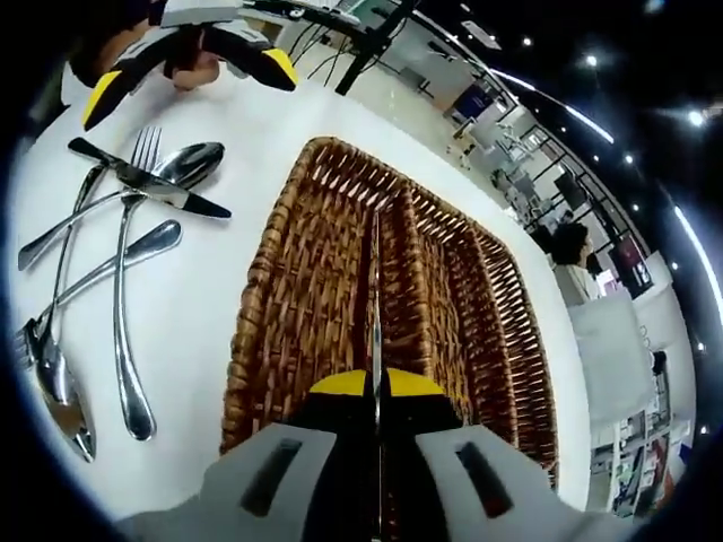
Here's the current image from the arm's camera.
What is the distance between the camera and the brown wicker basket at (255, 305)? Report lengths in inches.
2.9 inches.
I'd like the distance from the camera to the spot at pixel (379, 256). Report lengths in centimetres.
18.1 centimetres.
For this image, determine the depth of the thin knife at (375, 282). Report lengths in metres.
0.167 metres.
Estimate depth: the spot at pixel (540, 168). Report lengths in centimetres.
393.4 centimetres.
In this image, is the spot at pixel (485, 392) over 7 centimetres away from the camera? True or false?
True.
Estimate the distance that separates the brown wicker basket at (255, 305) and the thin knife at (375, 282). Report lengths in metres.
0.103 metres.
